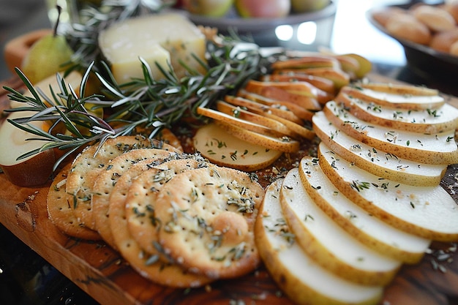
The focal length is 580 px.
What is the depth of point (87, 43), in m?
0.47
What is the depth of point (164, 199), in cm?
32.2
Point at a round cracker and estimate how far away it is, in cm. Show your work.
Position in the image: (133, 246)
Opposite edges: (114, 186), (170, 286)
Apparent size = sqrt((170 - 114)**2 + (286 - 186)**2) = 115 px
Physical size ~ 6.2 cm
Distance = focal length * physical size / apparent size = 580 * 6.2 / 115 = 31.3 cm
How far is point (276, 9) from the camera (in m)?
0.58
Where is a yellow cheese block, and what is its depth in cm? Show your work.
Position in the image: (152, 45)
Opposite edges: (101, 50), (204, 40)
Apparent size = sqrt((204 - 101)**2 + (50 - 40)**2) = 103 px
Physical size ~ 8.1 cm
Distance = focal length * physical size / apparent size = 580 * 8.1 / 103 = 45.6 cm
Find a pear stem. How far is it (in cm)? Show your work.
Position in the image: (58, 19)
Opposite edges: (54, 36), (59, 5)
Apparent size = sqrt((59 - 54)**2 + (36 - 5)**2) = 31 px
Physical size ~ 2.3 cm
Distance = focal length * physical size / apparent size = 580 * 2.3 / 31 = 43.0 cm
